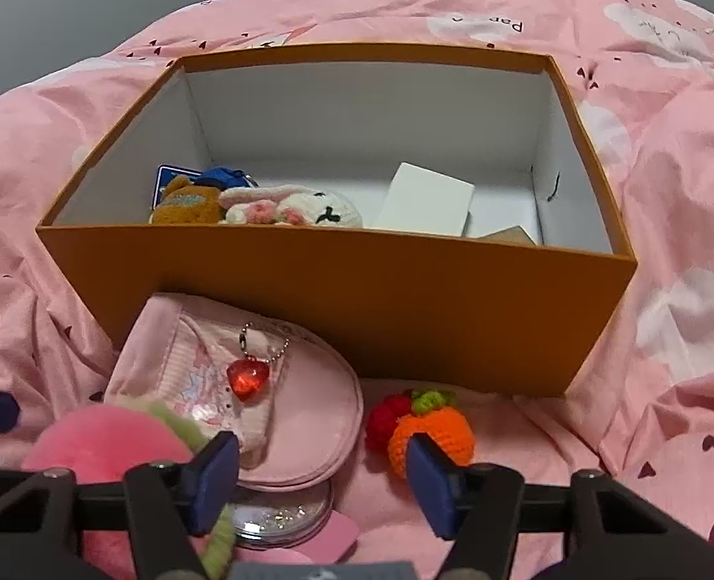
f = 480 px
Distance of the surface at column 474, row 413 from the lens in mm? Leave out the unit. 254
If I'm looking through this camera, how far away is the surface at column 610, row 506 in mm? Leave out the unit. 77
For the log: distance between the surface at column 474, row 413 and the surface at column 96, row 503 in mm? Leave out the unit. 212
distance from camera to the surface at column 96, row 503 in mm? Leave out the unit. 77
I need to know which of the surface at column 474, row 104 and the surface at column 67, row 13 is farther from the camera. surface at column 67, row 13
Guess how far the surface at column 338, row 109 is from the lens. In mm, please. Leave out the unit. 377
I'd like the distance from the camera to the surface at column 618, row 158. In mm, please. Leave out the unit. 372
